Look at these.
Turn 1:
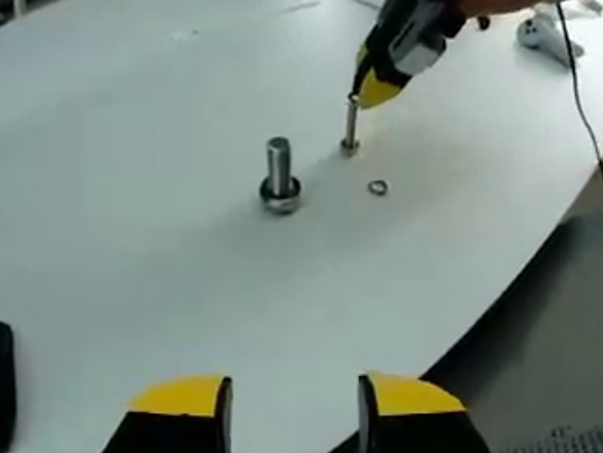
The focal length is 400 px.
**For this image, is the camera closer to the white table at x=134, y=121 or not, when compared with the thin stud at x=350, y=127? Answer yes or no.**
No

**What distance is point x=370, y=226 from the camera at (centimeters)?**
Approximately 33.6 cm.

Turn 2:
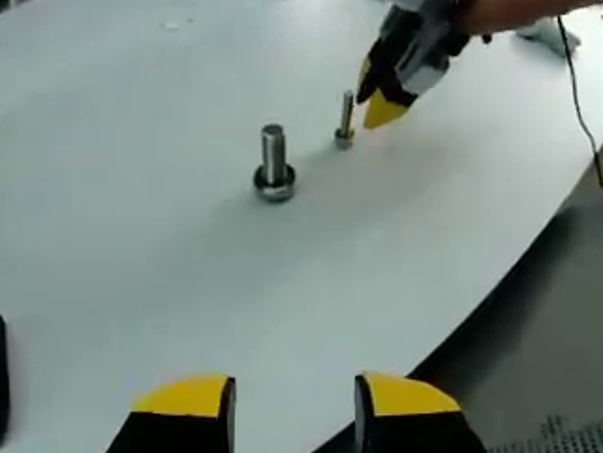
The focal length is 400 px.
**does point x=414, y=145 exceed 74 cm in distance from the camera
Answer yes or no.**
No

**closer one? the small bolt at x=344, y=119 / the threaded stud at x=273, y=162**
the threaded stud

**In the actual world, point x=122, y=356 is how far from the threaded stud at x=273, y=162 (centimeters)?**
Looks like 18.9 cm.

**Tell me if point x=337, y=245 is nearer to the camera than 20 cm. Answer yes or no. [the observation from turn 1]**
No

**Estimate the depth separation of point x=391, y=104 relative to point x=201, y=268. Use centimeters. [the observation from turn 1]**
By about 14.7 cm.

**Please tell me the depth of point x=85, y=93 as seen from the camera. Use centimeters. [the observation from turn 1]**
Looks like 48.0 cm.

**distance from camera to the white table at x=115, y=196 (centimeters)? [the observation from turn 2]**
Close to 34.1 cm.

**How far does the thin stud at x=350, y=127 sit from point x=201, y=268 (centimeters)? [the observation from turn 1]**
About 18.9 cm.

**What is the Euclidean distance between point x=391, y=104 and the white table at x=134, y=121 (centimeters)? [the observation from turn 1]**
~31.2 cm

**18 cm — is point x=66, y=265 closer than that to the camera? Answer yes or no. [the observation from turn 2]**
No

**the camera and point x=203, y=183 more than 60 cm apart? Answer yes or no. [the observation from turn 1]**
No

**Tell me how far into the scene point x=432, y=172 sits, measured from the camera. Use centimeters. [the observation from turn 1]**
Roughly 38.1 cm.

